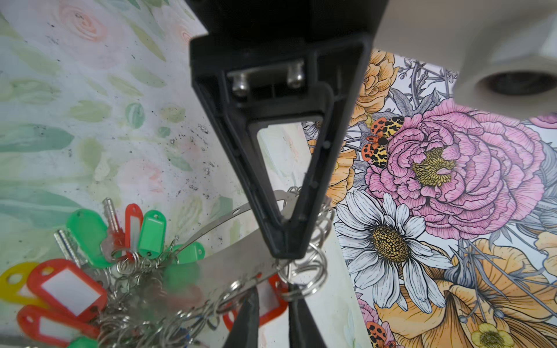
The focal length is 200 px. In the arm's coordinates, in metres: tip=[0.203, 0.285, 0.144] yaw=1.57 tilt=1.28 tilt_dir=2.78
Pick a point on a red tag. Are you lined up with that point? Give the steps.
Red tag: at (57, 280)
Going straight down, the gripper lands at: (144, 316)
Gap right in the image ~ -0.068 m
Gap up in the image ~ 0.010 m
Image right, in the arm's axes = (cos(yaw), sin(yaw)) = (cos(1.57), sin(1.57)) = (0.001, 1.000)
Image up, in the arm's axes = (-sin(yaw), cos(yaw)) = (-1.000, 0.001)
Move = gap right * image right + gap up * image up = -0.068 * (0.001, 1.000) + 0.010 * (-1.000, 0.001) = (-0.010, -0.068) m
Goal = tip + move = (0.203, 0.285) + (-0.010, -0.068) = (0.193, 0.217) m
Length of the move = sqrt((-0.010)**2 + (-0.068)**2) = 0.069 m
Lined up (within 0.02 m)? 0.069 >= 0.02, so no
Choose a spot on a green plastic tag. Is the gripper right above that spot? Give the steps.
Green plastic tag: at (153, 227)
Going straight down, the gripper lands at: (144, 316)
Gap right in the image ~ -0.021 m (measured in the arm's xy plane; from this camera angle, the point appears right of the landing spot)
Gap up in the image ~ 0.064 m
Image right, in the arm's axes = (cos(yaw), sin(yaw)) = (cos(1.57), sin(1.57)) = (0.001, 1.000)
Image up, in the arm's axes = (-sin(yaw), cos(yaw)) = (-1.000, 0.001)
Move = gap right * image right + gap up * image up = -0.021 * (0.001, 1.000) + 0.064 * (-1.000, 0.001) = (-0.064, -0.021) m
Goal = tip + move = (0.203, 0.285) + (-0.064, -0.021) = (0.139, 0.264) m
Length of the move = sqrt((-0.064)**2 + (-0.021)**2) = 0.067 m
Lined up (within 0.02 m)? 0.067 >= 0.02, so no
